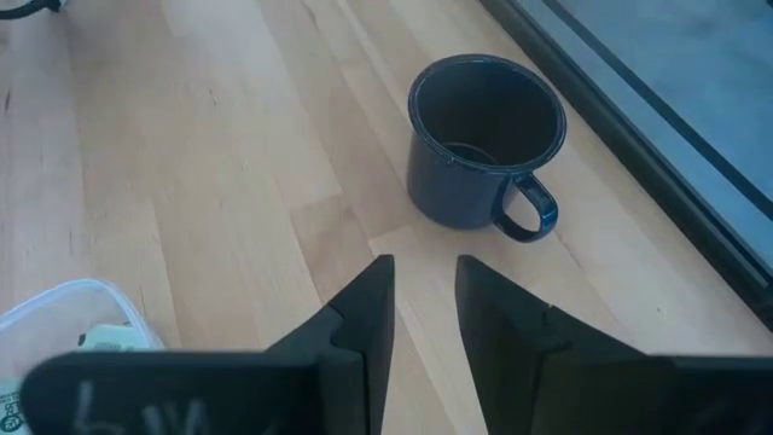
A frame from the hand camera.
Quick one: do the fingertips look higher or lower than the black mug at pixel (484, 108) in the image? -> lower
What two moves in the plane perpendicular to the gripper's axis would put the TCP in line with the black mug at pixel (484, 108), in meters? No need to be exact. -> 0.06m right, 0.03m up
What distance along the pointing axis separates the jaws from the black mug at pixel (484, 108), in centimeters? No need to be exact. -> 22cm
